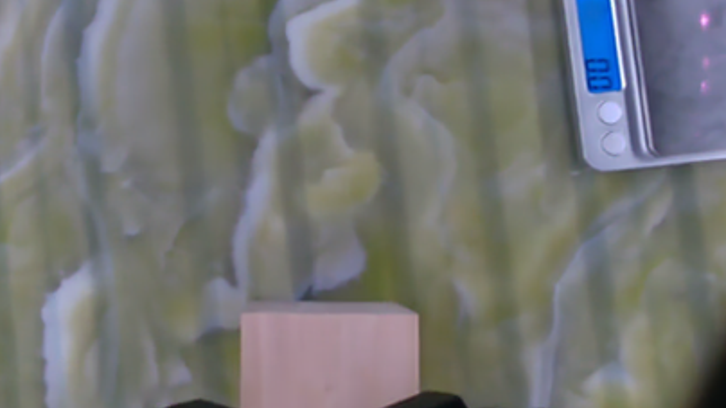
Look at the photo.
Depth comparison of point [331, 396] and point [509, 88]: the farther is point [509, 88].
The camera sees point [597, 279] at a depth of 338 millimetres.
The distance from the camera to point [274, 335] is 265 millimetres.
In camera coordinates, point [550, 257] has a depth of 337 millimetres.
